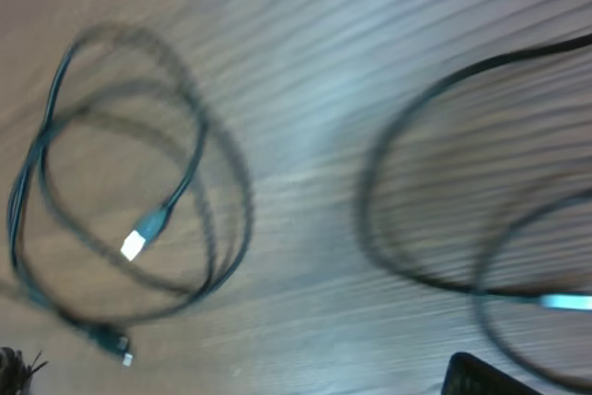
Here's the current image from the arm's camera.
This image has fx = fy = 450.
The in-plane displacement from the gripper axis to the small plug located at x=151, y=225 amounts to 7cm to the left and 8cm down.
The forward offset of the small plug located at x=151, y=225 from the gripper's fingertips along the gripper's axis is 23cm.
